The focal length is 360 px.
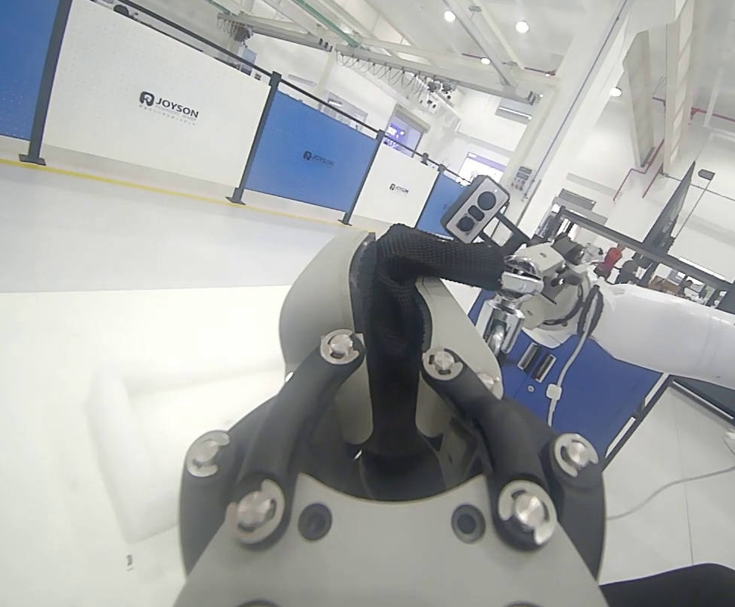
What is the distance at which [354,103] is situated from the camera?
278.17 inches

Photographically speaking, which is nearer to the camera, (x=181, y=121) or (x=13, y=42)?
(x=13, y=42)

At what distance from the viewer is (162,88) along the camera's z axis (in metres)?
2.56

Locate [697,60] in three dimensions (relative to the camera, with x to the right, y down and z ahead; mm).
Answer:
(5297, -3867, 4800)

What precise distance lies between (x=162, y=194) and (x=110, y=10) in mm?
1235

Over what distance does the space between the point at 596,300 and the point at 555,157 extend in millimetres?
6478

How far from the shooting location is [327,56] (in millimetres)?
6886

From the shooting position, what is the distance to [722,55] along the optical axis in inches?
176.02

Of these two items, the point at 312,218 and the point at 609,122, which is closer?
the point at 312,218

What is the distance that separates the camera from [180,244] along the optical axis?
7.413 feet

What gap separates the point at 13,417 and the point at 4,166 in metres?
2.83

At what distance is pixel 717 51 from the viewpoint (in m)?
4.48

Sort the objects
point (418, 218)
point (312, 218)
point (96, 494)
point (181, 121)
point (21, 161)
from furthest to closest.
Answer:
point (418, 218) → point (312, 218) → point (181, 121) → point (21, 161) → point (96, 494)

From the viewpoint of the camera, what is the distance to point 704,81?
519.6 centimetres

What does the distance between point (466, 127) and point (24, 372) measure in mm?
8350

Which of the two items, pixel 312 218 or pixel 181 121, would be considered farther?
pixel 312 218

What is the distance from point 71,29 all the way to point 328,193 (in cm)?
243.1

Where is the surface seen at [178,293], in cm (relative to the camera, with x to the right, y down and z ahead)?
(-31.1, -1.7, 61.4)

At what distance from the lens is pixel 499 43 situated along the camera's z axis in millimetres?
5402

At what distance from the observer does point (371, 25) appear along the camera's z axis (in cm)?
699.0

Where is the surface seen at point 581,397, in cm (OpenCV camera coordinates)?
(70.0, 31.1, 114.9)

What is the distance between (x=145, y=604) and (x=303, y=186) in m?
3.82

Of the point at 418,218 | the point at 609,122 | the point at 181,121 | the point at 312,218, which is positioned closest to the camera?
the point at 181,121
